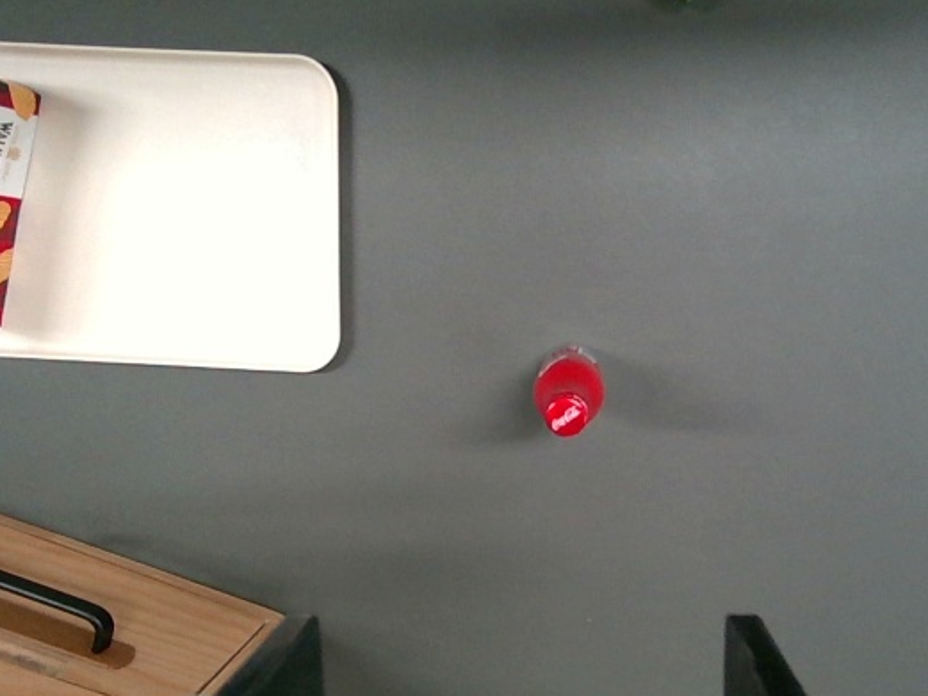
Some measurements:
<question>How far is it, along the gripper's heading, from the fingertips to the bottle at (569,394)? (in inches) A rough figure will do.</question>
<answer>13in more.</answer>
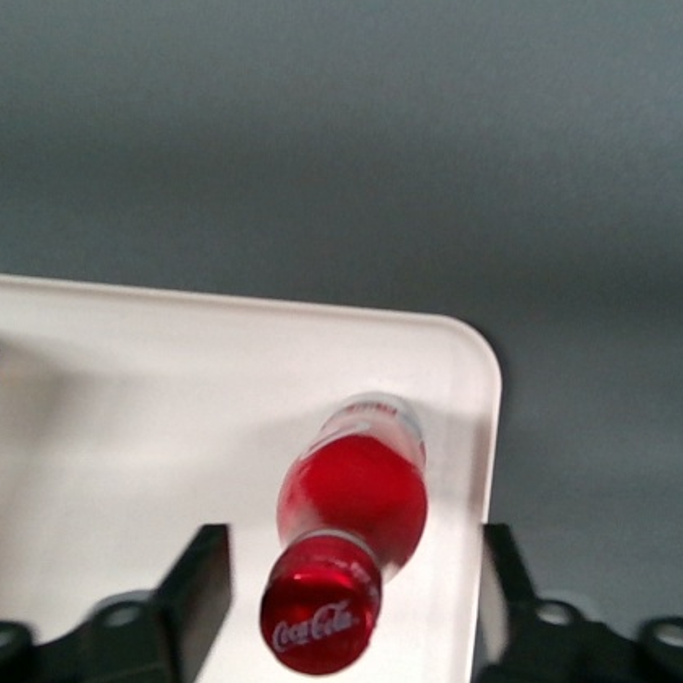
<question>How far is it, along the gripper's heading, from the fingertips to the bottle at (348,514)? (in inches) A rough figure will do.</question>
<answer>1in more.</answer>
